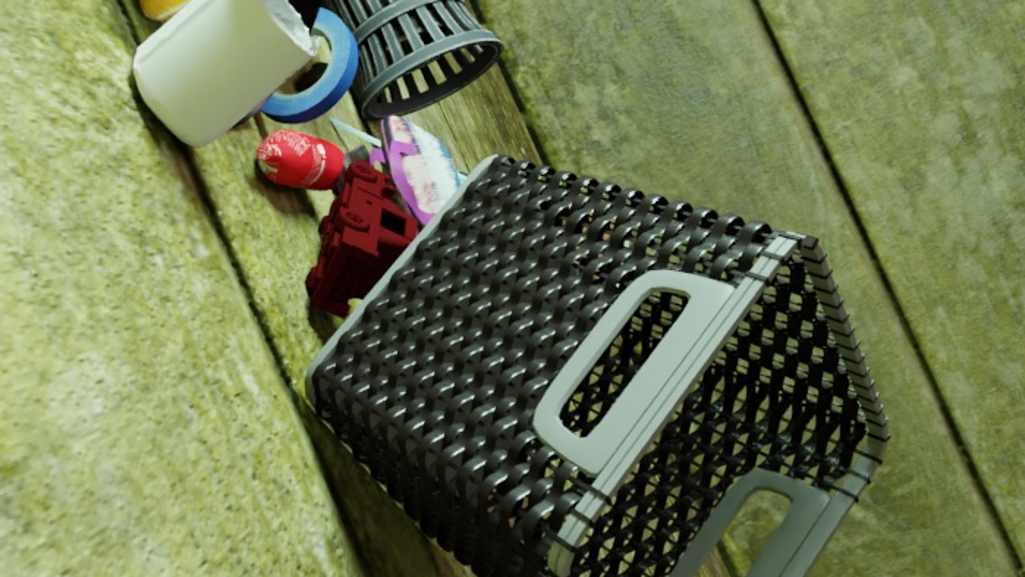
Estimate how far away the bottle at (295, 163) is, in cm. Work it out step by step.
Edges: (256, 150), (342, 172)
Physical size across the line of sight ~ 6.7 cm
Apparent size = sqrt((342 - 256)**2 + (172 - 150)**2) = 89 px
Focal length ~ 1350 px
Depth = focal length * physical size / apparent size = 1350 * 6.7 / 89 = 101.6 cm
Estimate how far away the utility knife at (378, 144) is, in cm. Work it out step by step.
Edges: (330, 122), (464, 173)
Physical size across the line of sight ~ 13.7 cm
Apparent size = sqrt((464 - 330)**2 + (173 - 122)**2) = 143 px
Depth = focal length * physical size / apparent size = 1350 * 13.7 / 143 = 129.3 cm
